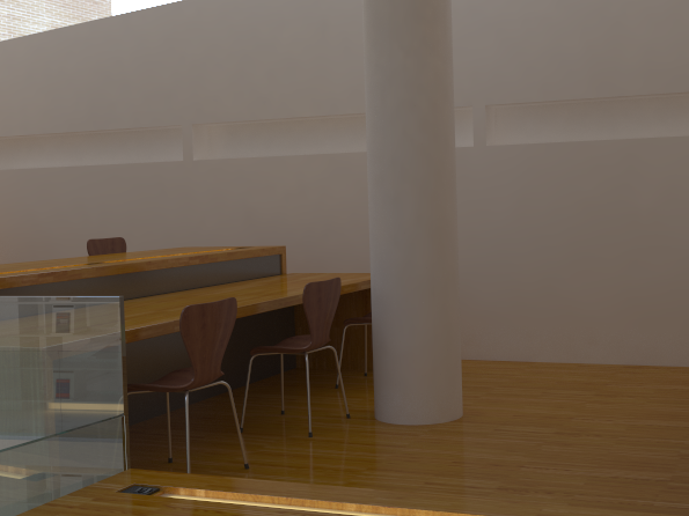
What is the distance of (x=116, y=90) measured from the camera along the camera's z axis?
769cm

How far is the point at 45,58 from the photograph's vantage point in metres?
7.94

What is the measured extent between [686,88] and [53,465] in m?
4.42

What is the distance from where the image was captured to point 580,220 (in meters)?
6.30

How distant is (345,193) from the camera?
22.8 feet

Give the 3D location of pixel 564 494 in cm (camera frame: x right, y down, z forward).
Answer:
(77, 83, 359)

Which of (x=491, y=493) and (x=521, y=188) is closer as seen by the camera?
(x=491, y=493)

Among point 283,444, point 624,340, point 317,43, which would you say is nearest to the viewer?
point 283,444

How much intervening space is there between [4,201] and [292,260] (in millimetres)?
2575

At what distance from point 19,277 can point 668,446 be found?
2.81m

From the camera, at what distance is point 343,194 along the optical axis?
6964 millimetres

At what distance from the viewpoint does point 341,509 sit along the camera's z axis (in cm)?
282

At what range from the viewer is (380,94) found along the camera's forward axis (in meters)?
4.77

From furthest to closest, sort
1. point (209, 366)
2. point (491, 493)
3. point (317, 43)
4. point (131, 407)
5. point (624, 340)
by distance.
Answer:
point (317, 43) → point (624, 340) → point (131, 407) → point (209, 366) → point (491, 493)

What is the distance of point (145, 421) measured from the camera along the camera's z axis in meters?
5.12

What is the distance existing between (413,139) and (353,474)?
160 centimetres

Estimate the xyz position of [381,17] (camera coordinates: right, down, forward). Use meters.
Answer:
(0.17, -1.12, 4.74)

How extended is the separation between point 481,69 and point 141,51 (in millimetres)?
2606

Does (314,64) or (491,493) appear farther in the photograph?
(314,64)

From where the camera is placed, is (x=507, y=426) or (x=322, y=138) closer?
(x=507, y=426)

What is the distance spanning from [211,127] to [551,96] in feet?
8.58

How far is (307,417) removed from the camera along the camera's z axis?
5.07m

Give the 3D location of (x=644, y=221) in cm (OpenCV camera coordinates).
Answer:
(181, -22, 613)
